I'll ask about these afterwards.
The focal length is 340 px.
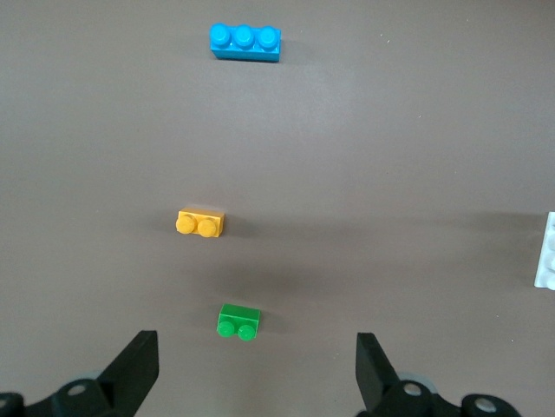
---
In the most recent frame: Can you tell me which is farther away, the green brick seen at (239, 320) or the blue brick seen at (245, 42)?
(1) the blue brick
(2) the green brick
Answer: 2
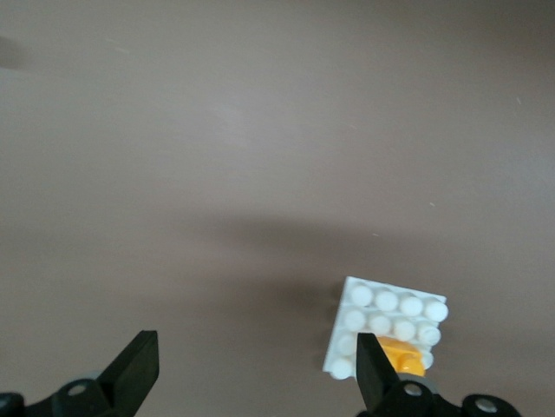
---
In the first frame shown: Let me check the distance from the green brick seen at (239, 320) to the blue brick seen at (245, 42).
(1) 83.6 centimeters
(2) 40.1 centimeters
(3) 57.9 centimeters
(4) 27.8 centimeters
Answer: 2
